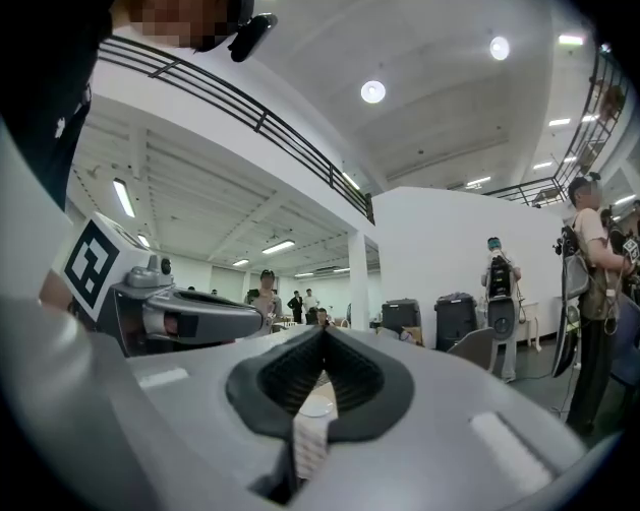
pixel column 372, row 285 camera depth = 17.8 ft
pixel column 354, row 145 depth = 12.3 ft
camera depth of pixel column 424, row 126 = 10.3 ft
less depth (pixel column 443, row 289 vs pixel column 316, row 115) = Pixel column 443, row 289
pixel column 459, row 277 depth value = 6.9 ft
